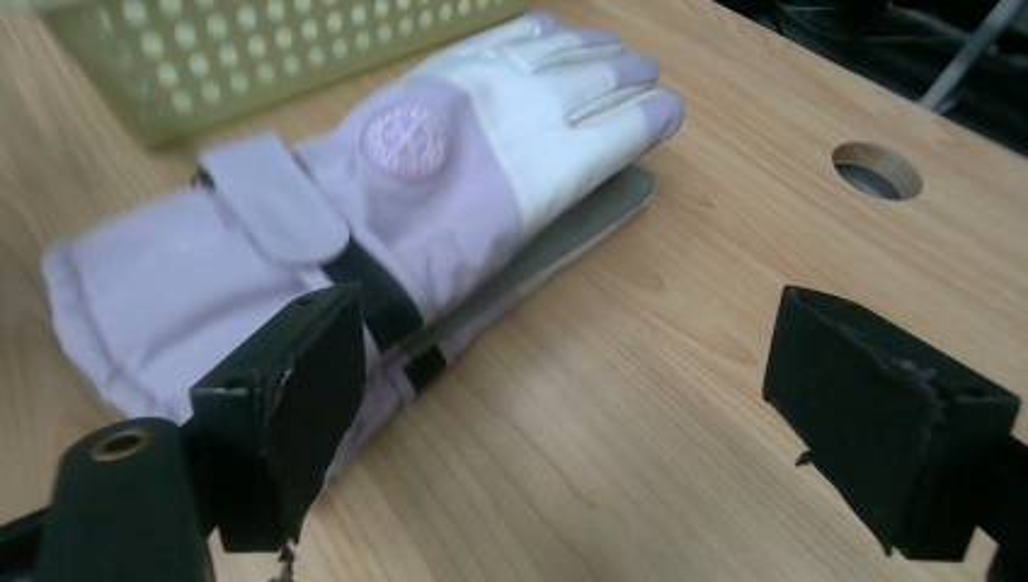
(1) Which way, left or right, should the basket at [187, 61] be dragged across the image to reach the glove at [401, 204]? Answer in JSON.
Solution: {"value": "right"}
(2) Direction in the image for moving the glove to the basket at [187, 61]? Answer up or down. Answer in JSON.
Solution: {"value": "up"}
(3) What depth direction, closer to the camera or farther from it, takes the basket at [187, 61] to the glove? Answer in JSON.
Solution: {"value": "closer"}
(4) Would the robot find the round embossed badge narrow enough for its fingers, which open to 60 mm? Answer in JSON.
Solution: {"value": true}
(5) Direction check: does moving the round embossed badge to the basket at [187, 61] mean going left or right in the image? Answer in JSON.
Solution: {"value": "left"}
